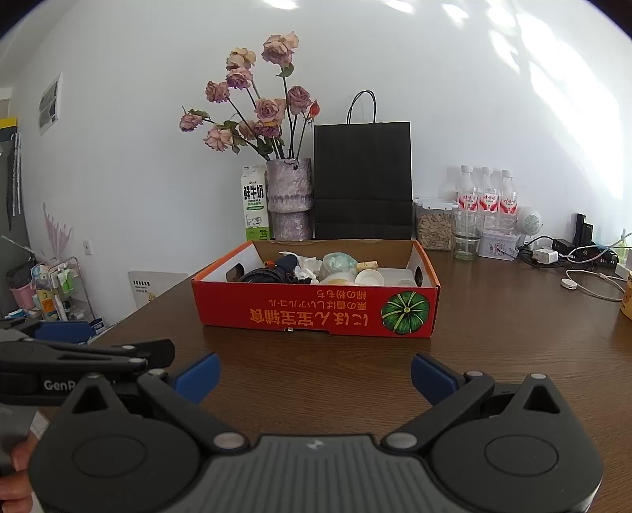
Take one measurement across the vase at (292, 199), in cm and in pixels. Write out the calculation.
True span ~ 12.6 cm
Endpoints: (268, 201), (313, 198)
Span in the image = sqrt((313 - 268)**2 + (201 - 198)**2) = 45 px
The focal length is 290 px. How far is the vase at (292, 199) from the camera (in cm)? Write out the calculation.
Distance from the camera = focal length * true span / span in the image = 290 * 12.6 / 45 = 81.2 cm
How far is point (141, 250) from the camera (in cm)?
115.6
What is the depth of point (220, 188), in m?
0.938
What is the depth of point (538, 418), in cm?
5.2
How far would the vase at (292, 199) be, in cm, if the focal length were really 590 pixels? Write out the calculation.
Distance from the camera = focal length * true span / span in the image = 590 * 12.6 / 45 = 165.2 cm
